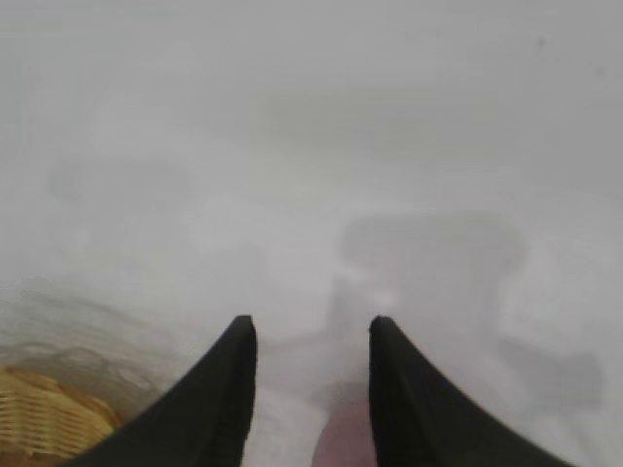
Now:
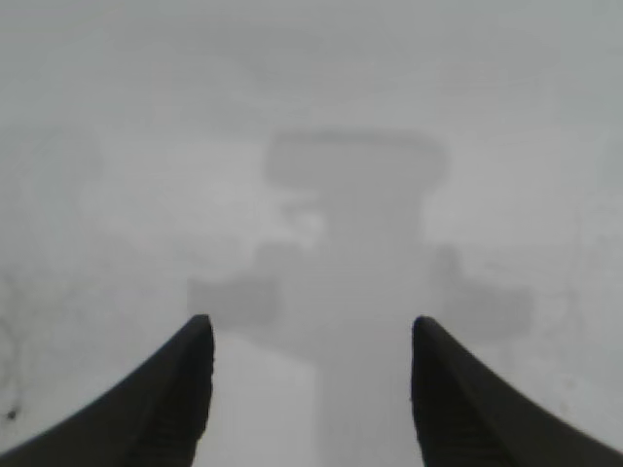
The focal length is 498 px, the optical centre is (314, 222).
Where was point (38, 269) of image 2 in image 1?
[271, 406]
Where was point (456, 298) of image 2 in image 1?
out of view
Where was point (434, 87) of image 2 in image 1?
out of view
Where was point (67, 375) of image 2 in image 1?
out of view
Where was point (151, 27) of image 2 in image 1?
[434, 194]
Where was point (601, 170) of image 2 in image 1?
out of view
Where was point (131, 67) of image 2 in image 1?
[406, 228]
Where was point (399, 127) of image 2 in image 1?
out of view
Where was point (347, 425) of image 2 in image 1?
out of view
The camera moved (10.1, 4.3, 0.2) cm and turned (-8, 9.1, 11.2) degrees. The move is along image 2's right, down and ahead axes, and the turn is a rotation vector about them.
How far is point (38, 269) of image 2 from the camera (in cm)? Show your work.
Match in image 1: (271, 406)
Lens distortion: small
With the camera's turn undone = (271, 406) rotated by (8, -9.1, -11.2) degrees = (223, 346)
Parallax in x = 223 - 38 = 185 px
Pixels from centre = 223 - 314 = -91 px
Depth = (focal length · move right - pixels from centre · move ahead) / parallax = (498 · 10.1 - (-91) · 0.2) / 185 = (5029.8 - (-18.2)) / 185 = 5048 / 185 = 27.3 cm
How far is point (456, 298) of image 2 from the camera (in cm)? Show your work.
Match in image 1: out of view, so can't triangulate
Depth by eye ≈ 25.9 cm
